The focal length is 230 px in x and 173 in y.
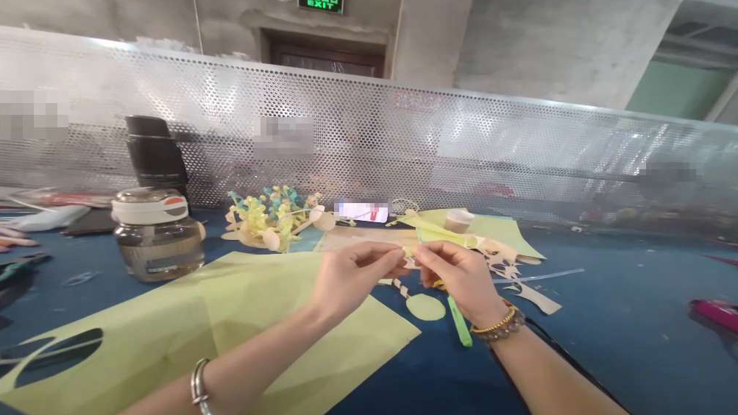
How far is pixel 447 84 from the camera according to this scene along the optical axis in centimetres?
170.1

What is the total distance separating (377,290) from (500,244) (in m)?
0.30

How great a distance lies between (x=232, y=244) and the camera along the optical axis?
52.5 cm

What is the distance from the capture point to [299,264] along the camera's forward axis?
1.196 ft

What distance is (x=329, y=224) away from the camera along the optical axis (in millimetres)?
582

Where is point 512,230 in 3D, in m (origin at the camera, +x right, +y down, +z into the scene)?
(0.420, 0.090, 0.637)

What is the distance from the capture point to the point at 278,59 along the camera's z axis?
6.349 feet

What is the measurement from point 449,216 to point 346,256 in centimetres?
40.9

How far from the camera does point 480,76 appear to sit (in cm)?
192.8

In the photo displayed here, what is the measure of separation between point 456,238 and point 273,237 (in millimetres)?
400

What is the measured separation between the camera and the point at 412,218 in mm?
659

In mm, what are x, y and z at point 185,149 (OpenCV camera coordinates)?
(-466, -198, 645)

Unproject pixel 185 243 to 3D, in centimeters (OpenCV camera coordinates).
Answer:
(-28.8, 7.7, 39.9)

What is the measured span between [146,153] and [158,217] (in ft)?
1.15

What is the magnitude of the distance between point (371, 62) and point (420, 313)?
93.17 inches

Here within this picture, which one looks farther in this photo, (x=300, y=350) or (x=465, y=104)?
(x=465, y=104)

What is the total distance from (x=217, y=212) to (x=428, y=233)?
580 mm

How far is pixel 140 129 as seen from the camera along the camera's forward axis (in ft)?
1.81

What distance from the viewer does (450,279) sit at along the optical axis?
22.7 centimetres
